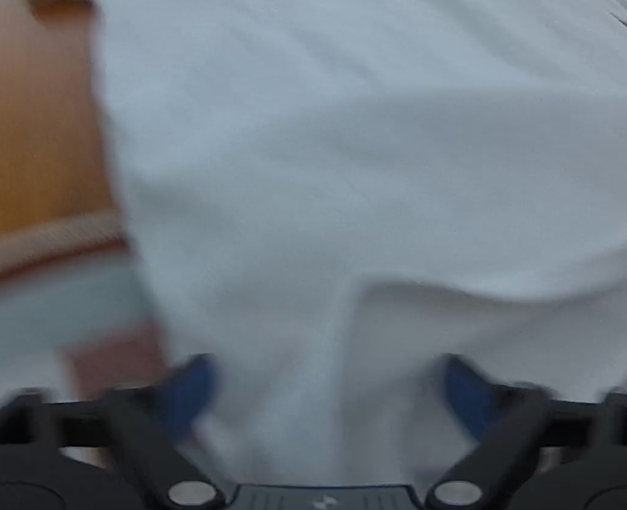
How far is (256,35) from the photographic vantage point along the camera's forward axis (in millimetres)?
231

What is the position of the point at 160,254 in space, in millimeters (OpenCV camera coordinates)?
(-57, 0, 162)

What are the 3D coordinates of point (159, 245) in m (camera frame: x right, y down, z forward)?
(-0.058, -0.004, 0.164)

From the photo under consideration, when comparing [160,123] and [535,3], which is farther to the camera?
[535,3]

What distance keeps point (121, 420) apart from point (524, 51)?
0.29m

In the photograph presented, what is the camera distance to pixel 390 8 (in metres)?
0.26

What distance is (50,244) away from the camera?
7.20 inches

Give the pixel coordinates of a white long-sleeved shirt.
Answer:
[366, 124]

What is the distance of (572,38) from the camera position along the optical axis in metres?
0.27

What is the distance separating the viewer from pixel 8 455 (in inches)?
2.37

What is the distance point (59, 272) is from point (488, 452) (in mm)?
181

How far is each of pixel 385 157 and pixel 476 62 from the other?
4.33 inches

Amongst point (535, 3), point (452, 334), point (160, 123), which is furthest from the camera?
point (535, 3)

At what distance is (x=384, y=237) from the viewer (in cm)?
16.4

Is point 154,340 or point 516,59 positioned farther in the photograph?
point 516,59

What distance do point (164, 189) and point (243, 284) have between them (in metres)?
0.05

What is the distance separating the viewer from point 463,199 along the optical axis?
0.17 metres

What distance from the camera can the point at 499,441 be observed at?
0.244 feet
